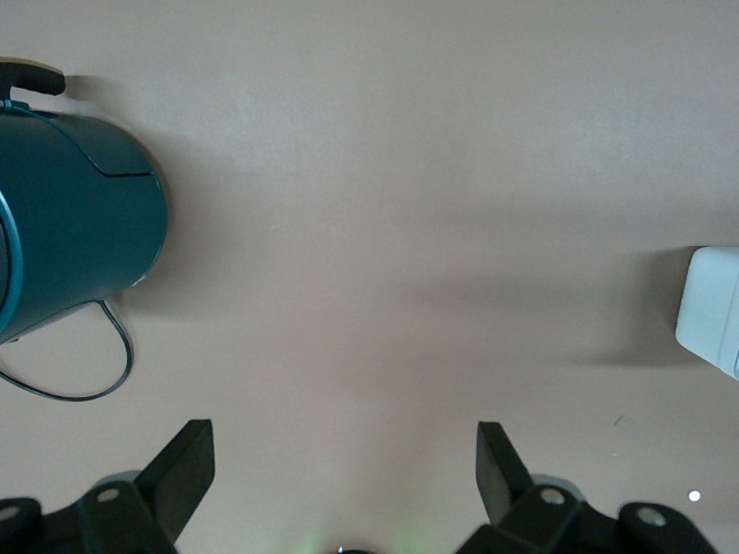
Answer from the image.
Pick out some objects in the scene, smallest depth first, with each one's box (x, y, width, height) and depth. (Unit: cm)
- teal trash can: [0, 59, 166, 285]; 41.6 cm
- white plastic box: [675, 247, 64, 133]; 55.4 cm

